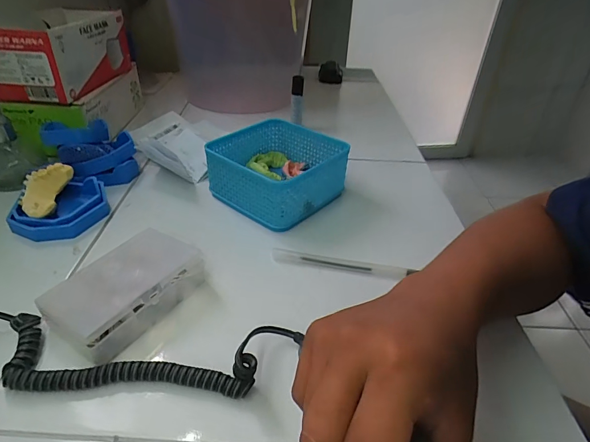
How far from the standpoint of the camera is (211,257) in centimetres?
37.5

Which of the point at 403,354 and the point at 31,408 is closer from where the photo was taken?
the point at 403,354

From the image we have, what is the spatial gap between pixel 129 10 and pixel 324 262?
0.766m

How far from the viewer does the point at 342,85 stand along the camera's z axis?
894 mm

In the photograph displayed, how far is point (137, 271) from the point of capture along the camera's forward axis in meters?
0.311

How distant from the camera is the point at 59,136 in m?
0.450

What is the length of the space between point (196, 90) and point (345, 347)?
0.911 m

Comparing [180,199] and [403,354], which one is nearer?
[403,354]

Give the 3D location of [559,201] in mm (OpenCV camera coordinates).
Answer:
(226, -17, 342)

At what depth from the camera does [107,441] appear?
0.792ft

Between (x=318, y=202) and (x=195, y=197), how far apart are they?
15.2 cm

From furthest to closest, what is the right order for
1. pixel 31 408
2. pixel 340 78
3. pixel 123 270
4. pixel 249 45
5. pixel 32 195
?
pixel 340 78 > pixel 249 45 > pixel 32 195 > pixel 123 270 > pixel 31 408

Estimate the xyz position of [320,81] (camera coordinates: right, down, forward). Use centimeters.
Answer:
(5.6, -31.0, 86.1)

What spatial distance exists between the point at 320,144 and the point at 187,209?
7.21 inches

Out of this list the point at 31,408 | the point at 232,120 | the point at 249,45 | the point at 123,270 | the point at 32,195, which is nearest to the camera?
the point at 31,408

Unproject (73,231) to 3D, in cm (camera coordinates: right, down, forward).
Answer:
(-23.0, 1.1, 38.8)

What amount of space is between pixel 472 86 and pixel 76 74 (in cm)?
213.2

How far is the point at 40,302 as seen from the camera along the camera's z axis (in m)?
0.288

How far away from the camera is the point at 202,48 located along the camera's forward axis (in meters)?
0.806

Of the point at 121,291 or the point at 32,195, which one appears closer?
the point at 121,291

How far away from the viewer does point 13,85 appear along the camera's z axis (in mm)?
461

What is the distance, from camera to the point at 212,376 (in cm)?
26.9

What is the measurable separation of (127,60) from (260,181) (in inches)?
15.06
